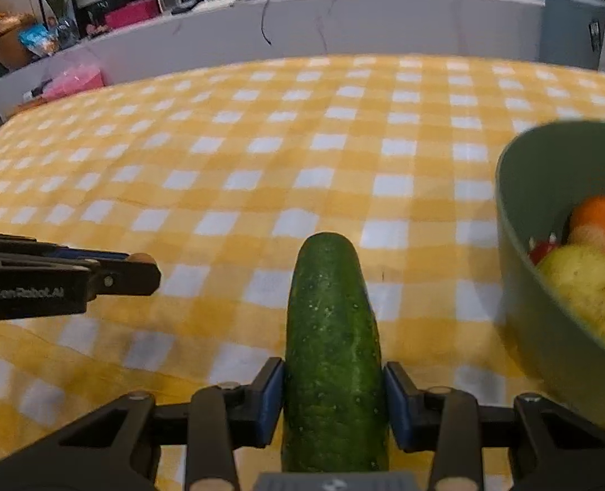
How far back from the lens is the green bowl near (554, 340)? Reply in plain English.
From the lens, the green bowl near (554, 340) is about 14.1 cm away.
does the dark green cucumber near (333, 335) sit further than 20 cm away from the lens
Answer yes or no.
No.
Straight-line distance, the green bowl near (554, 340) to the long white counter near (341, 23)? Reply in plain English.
The green bowl near (554, 340) and the long white counter near (341, 23) are 167.9 cm apart.
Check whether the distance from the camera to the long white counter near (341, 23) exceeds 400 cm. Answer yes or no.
No.
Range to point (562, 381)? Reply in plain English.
The distance from the camera to point (562, 381) is 15.3 cm.
